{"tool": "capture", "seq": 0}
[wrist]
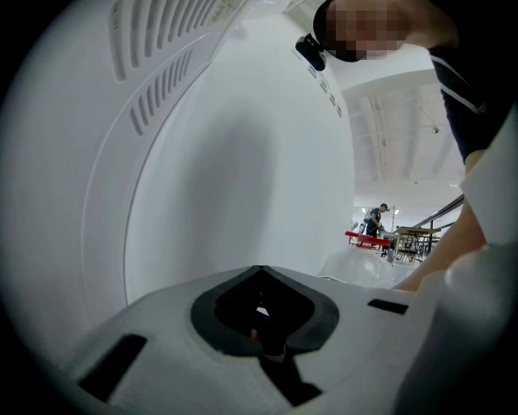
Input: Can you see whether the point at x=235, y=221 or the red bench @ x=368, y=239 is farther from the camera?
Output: red bench @ x=368, y=239
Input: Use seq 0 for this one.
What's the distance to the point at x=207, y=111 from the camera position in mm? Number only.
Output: 174
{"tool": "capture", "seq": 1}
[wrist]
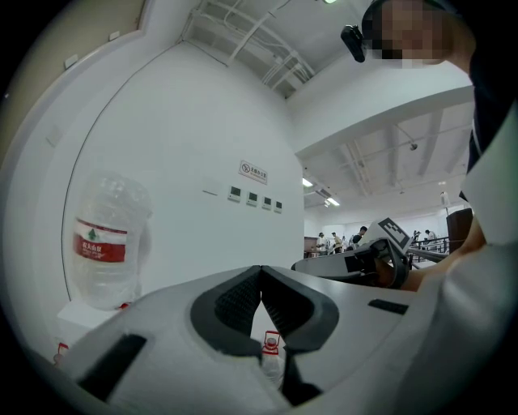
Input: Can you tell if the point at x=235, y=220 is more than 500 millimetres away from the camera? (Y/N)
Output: Y
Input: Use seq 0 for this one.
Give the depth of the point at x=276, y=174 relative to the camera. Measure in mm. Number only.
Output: 285
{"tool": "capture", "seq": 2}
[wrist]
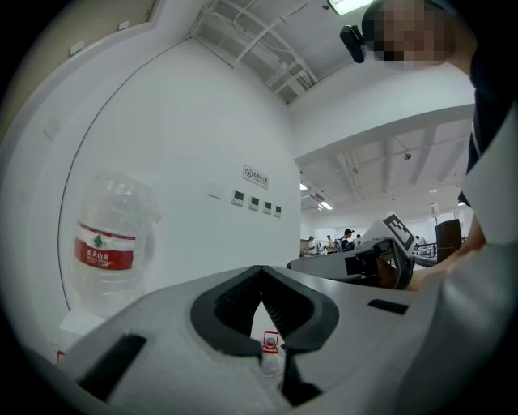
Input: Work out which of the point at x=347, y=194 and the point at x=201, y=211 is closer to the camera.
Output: point at x=201, y=211
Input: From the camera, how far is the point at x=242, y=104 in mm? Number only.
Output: 912
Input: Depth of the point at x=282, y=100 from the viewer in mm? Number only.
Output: 1566
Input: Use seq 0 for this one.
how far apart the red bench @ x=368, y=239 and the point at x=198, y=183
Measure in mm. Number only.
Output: 550
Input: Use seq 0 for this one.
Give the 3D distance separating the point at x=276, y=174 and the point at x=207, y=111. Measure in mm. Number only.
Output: 195
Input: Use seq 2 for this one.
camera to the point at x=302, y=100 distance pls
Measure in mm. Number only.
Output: 1470
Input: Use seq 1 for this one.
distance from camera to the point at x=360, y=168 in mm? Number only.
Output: 3218
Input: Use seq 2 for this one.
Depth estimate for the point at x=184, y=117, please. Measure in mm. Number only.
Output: 559
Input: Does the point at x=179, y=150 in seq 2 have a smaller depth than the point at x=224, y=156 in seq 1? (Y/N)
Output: Y
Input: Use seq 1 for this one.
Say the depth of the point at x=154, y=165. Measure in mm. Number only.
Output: 467
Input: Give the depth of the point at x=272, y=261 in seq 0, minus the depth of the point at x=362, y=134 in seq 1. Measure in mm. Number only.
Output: -578
